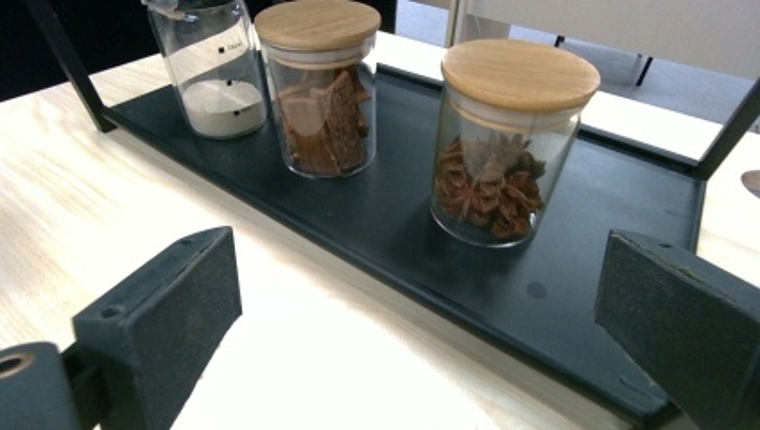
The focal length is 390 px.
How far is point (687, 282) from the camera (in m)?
0.07
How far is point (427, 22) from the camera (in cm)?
245.0
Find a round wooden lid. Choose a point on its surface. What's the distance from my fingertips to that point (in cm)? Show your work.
Where the fingertips would meet: at (410, 238), depth ~ 11.2 cm
Round wooden lid: at (518, 76), depth ~ 16.2 cm
Forward = object depth - fingertip depth = 16.2 - 11.2 = 5.0 cm
Right of the fingertips ~ 4.9 cm
Down from the fingertips ~ -6.5 cm
Distance = sqrt(forward**2 + right**2 + down**2) = sqrt(5.0**2 + 4.9**2 + (-6.5)**2) = 9.6 cm
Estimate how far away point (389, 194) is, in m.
0.24
